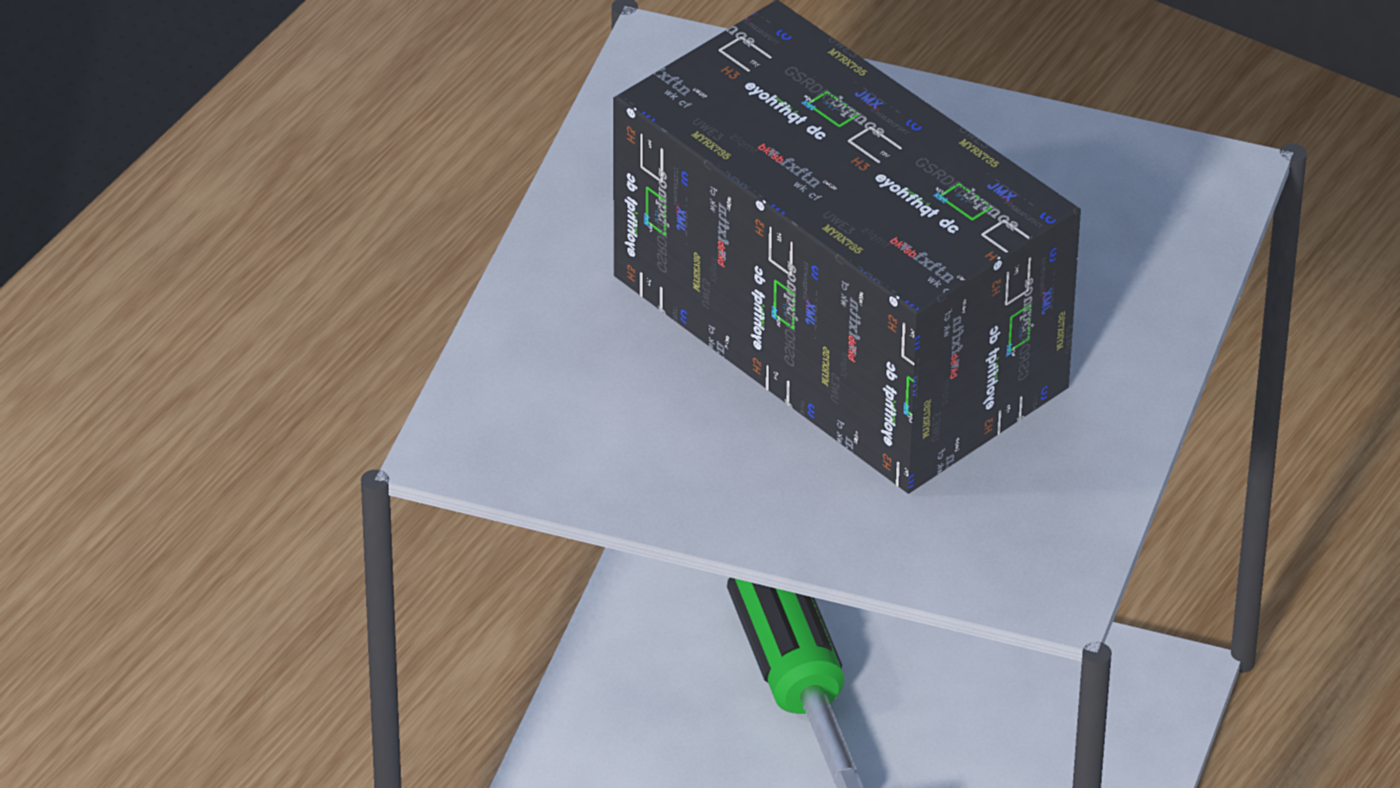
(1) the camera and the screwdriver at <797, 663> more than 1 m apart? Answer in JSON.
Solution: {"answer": true}
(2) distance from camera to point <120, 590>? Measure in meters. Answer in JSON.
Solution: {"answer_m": 2.05}
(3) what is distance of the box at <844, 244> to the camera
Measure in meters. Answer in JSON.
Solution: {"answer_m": 1.73}
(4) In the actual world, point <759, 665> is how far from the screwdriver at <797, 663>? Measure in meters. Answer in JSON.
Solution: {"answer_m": 0.02}
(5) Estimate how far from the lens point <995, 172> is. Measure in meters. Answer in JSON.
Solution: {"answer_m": 1.76}
